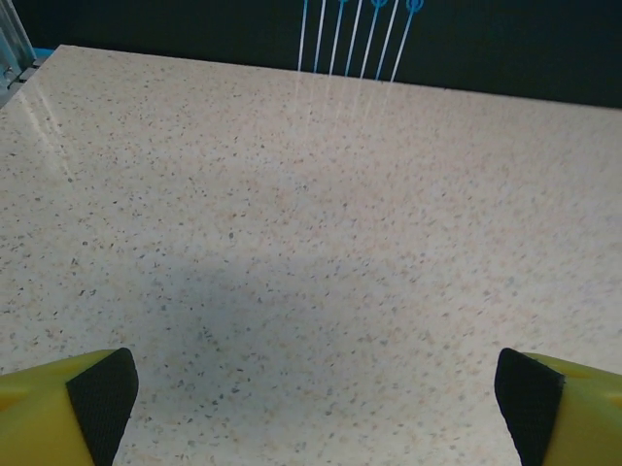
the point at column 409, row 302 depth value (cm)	26
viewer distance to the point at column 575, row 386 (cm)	7
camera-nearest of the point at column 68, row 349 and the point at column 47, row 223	point at column 68, row 349
